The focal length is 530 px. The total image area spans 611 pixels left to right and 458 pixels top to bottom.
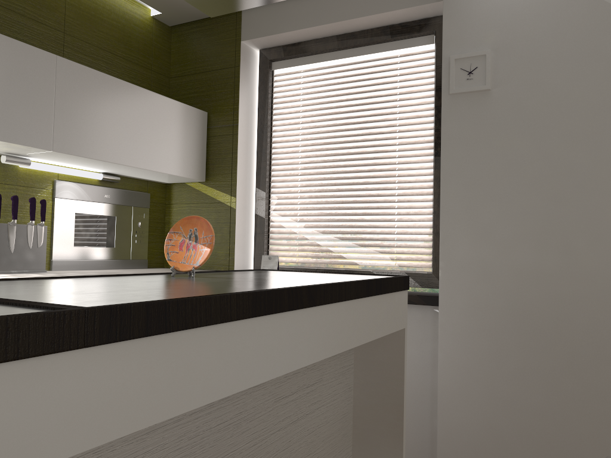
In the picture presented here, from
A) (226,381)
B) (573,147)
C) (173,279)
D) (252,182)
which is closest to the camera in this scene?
(226,381)

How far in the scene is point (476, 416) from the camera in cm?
236

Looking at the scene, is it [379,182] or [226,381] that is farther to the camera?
[379,182]

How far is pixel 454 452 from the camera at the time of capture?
2.40m

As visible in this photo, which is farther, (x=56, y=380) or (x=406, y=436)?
(x=406, y=436)

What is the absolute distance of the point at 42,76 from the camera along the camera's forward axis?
2290 millimetres

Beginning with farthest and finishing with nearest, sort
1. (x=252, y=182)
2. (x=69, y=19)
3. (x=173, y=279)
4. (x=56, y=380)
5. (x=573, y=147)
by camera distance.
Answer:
(x=252, y=182)
(x=69, y=19)
(x=573, y=147)
(x=173, y=279)
(x=56, y=380)

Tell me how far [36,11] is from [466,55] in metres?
2.11

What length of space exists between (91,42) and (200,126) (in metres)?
0.74

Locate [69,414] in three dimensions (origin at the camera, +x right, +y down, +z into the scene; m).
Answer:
(-0.31, 0.25, 0.70)

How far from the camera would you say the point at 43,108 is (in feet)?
7.54

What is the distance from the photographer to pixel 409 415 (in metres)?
2.62

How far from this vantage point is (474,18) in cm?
245

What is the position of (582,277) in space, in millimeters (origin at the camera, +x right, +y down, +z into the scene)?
(1147, 199, 2190)

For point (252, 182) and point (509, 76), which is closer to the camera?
point (509, 76)

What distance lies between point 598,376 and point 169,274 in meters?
1.74

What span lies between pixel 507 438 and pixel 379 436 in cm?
67

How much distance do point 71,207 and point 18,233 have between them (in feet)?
1.42

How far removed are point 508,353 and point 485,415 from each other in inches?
11.7

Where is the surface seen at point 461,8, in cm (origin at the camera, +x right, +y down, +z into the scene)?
(73, -104, 248)

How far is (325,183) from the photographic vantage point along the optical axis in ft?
10.3

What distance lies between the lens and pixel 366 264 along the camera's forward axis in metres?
2.96

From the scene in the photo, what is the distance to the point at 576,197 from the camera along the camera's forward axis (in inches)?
87.2
